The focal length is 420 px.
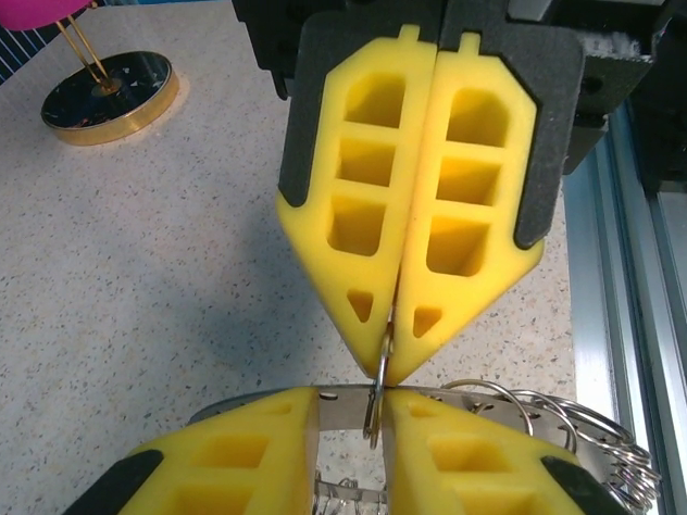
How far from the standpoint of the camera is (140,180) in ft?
1.34

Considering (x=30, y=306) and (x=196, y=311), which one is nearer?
(x=196, y=311)

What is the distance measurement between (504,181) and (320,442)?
0.21 metres

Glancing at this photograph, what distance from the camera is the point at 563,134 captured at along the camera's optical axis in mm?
76

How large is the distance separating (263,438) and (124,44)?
0.69 metres

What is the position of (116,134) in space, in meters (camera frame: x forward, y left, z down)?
(0.452, 0.244, -0.133)

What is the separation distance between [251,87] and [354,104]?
437 millimetres

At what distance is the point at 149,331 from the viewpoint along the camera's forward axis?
308 mm

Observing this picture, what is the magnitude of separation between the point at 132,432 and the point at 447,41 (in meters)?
0.29

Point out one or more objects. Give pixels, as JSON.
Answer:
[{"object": "keyring", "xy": [376, 400]}]

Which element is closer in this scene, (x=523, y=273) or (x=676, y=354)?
(x=523, y=273)

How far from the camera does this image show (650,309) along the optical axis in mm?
262

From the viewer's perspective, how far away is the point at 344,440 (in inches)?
9.60

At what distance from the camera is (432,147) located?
78mm

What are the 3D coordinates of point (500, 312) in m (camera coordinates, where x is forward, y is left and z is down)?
(0.274, -0.102, 0.036)

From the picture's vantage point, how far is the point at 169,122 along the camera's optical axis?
0.46m

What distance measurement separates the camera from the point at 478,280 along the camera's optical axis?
7.8 centimetres

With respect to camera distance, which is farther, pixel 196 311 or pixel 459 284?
pixel 196 311
